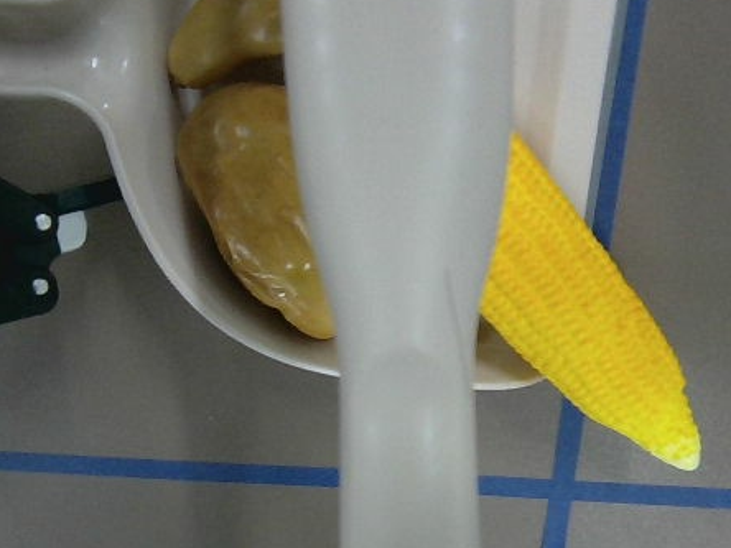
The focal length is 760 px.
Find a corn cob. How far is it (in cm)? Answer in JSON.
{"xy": [558, 301], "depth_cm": 25.3}
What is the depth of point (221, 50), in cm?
26.0
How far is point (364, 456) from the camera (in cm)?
11.5
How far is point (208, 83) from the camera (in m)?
0.274
